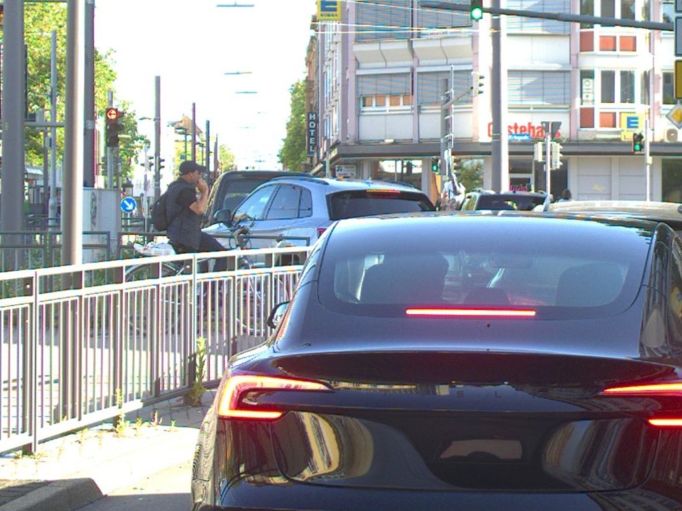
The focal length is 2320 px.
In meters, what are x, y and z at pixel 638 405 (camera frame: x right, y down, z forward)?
(0.88, 0.44, 6.86)

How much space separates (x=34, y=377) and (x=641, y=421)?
17.4 ft

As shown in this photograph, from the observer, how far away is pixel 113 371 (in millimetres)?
12709

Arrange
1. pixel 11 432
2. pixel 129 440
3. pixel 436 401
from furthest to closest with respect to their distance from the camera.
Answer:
pixel 129 440
pixel 11 432
pixel 436 401

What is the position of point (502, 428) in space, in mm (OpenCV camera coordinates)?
(476, 507, 6848)

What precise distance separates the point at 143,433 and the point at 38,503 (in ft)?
8.94

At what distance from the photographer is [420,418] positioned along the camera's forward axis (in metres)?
6.93

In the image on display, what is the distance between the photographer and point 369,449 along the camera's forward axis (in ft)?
22.6

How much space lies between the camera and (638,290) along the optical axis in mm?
6928

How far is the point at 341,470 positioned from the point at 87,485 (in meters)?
4.24

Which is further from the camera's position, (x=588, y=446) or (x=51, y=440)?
(x=51, y=440)

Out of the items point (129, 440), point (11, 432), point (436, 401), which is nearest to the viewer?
point (436, 401)

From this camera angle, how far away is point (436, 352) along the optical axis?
6911 millimetres

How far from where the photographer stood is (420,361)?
272 inches

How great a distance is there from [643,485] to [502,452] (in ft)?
1.45

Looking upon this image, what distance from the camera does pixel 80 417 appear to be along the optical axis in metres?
12.4

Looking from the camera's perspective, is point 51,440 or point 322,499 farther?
point 51,440

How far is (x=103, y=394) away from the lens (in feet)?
41.4

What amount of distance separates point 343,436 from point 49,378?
16.4 feet

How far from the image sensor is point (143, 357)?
1321 centimetres

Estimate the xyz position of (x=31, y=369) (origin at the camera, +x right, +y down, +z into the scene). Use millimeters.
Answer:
(-1539, 566, 11583)

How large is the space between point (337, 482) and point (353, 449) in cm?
11

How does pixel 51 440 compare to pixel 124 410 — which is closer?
pixel 51 440
